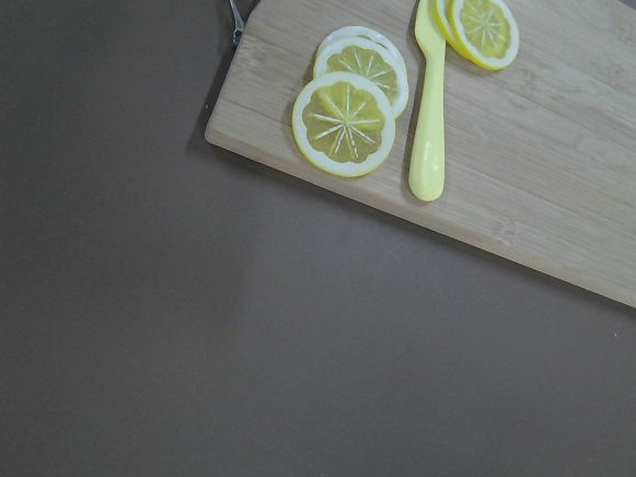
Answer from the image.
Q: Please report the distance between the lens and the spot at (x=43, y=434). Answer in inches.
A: 9.0
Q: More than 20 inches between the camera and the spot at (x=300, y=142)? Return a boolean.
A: false
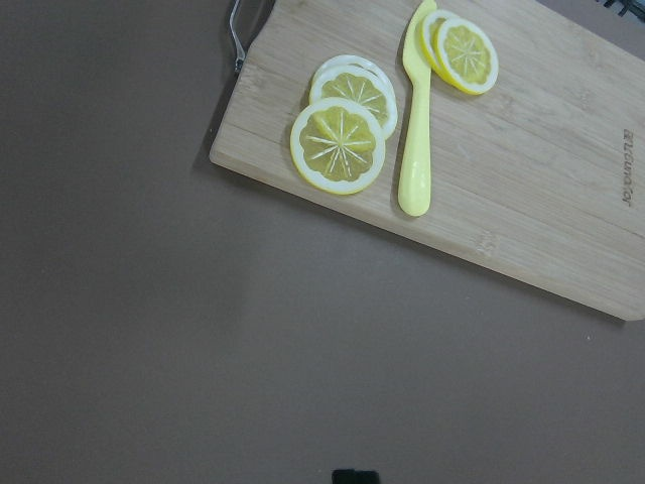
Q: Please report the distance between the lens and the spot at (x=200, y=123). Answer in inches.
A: 11.2
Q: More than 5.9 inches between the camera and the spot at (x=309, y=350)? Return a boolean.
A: true
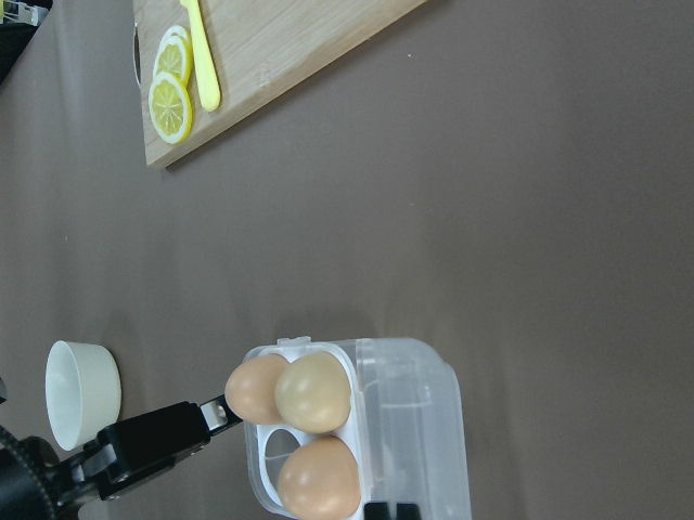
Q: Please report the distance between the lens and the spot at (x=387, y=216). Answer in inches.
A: 11.7
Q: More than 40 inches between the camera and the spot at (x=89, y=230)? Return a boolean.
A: false
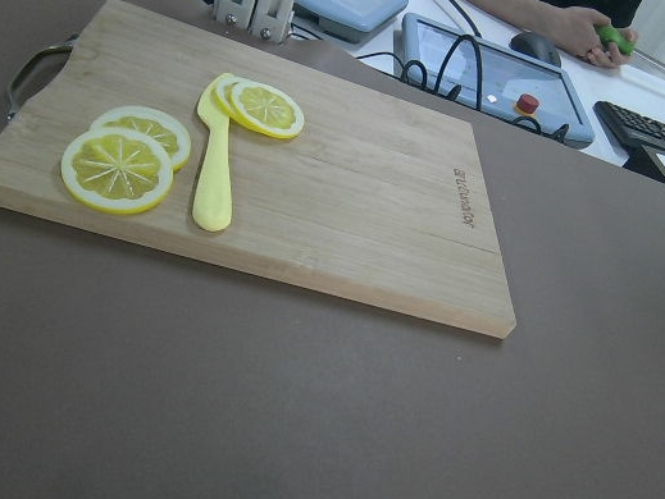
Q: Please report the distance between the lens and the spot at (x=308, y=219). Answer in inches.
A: 15.0
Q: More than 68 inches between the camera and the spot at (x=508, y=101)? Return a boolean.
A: false
